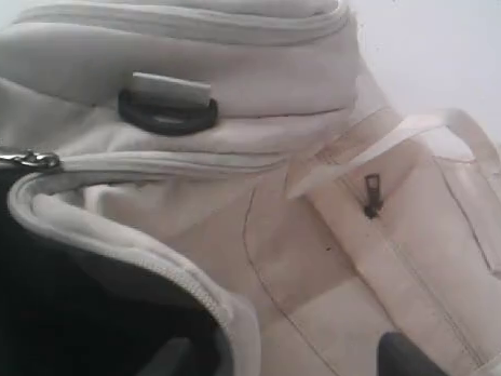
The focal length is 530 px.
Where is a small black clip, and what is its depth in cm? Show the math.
Location: (374, 197)
Endpoints: (373, 174), (373, 218)
Apparent span = 218 − 174 = 44 px
Physical span ≈ 3.7 cm
Depth = focal length × physical span / apparent span = 530 × 3.7 / 44 = 44.6 cm
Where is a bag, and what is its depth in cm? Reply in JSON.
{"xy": [206, 166], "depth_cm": 27.3}
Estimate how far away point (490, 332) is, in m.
0.393
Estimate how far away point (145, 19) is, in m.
0.257
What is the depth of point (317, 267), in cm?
41.0
